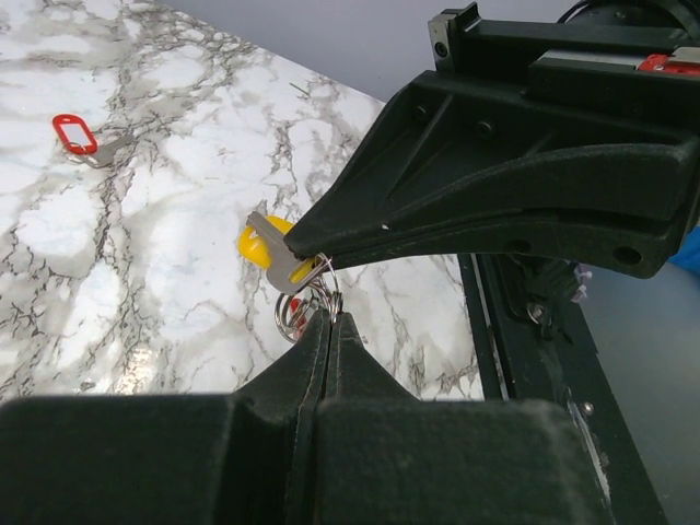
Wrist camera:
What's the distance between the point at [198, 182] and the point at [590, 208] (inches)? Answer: About 12.5 inches apart.
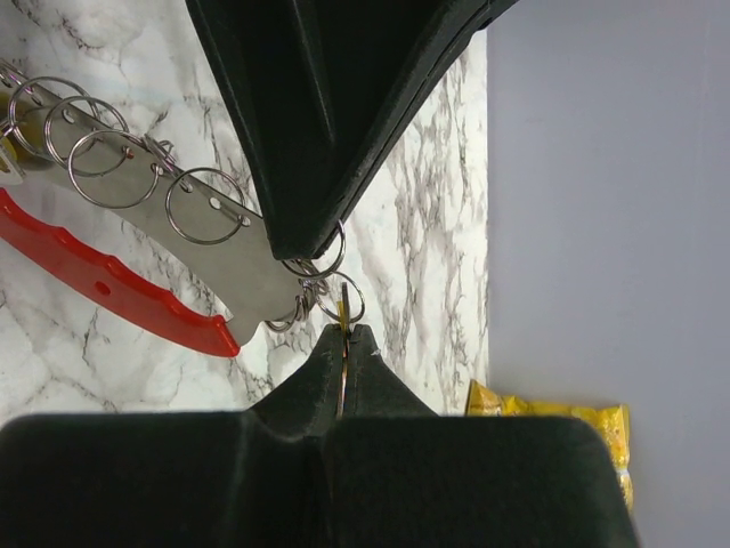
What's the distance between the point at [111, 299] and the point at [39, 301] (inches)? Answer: About 2.4 inches apart.
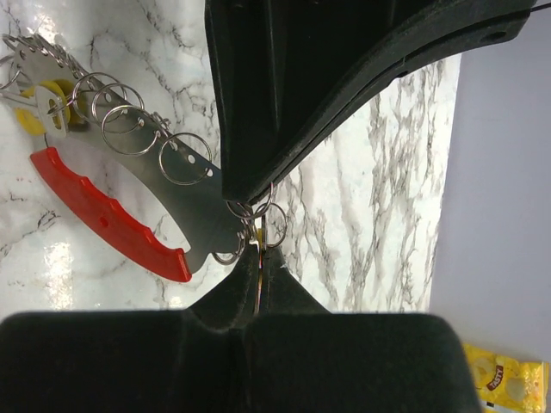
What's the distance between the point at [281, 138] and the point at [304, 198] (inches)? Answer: About 9.2 inches apart.
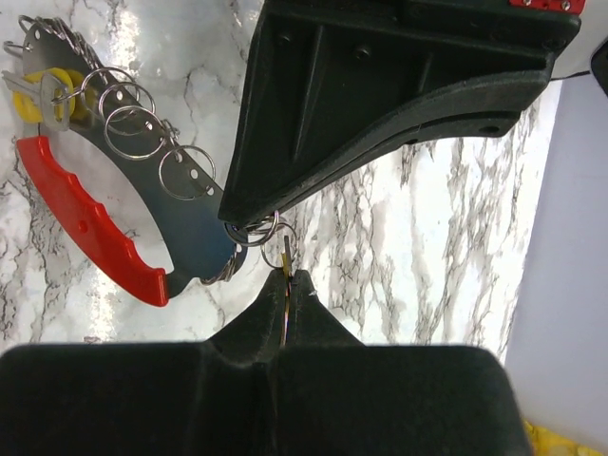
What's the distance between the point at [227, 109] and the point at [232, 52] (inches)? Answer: About 1.5 inches apart.
